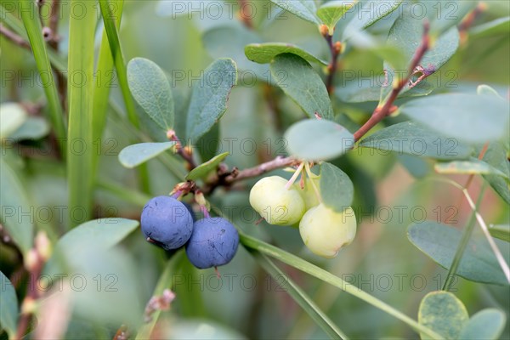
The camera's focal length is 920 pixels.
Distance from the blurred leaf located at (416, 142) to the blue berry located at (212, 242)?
33 mm.
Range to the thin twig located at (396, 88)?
126 mm.
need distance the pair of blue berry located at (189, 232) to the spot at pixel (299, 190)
18 mm.
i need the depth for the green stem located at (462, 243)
138 mm.
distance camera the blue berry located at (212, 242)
135 mm.
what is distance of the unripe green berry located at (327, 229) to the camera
129 mm.
